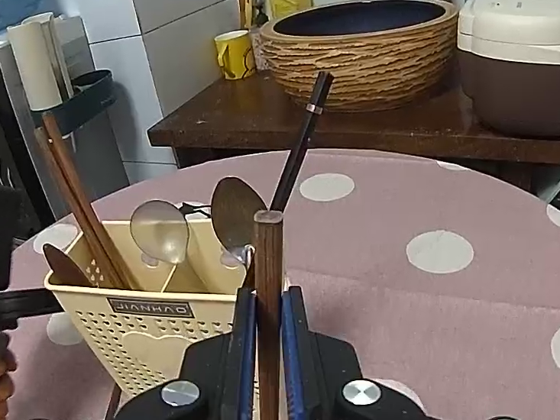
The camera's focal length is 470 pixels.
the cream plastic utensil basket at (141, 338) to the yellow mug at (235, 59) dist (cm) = 90
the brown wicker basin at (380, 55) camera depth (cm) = 70
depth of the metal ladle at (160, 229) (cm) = 30
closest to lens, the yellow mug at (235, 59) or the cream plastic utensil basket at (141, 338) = cream plastic utensil basket
